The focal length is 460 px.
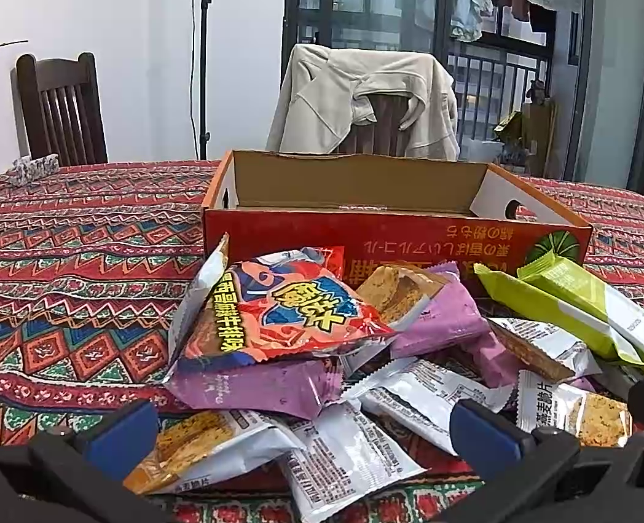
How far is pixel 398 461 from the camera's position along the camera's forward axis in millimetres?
194

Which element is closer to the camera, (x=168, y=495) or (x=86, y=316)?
(x=168, y=495)

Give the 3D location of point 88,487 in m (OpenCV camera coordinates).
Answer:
(-0.041, 0.039, 0.066)

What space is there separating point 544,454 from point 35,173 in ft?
2.658

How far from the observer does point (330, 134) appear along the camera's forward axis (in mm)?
1303

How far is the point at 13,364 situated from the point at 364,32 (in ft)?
7.148

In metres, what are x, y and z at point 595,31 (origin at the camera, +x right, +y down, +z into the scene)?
(1.545, -1.319, 2.027)

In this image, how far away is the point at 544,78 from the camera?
376.6 cm

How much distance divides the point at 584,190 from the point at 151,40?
1751 mm

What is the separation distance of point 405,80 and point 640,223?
2.700ft

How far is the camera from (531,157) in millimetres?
3768

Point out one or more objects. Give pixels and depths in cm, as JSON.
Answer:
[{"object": "tablecloth", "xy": [20, 299], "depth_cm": 32.3}, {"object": "snack packets", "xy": [284, 311], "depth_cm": 23.6}]

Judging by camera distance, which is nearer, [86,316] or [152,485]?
[152,485]

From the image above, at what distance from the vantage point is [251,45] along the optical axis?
1815mm

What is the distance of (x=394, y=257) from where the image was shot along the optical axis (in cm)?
34.8

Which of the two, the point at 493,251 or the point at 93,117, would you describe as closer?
the point at 493,251

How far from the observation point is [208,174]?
2.272 feet

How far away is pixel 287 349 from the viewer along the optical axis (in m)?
0.199
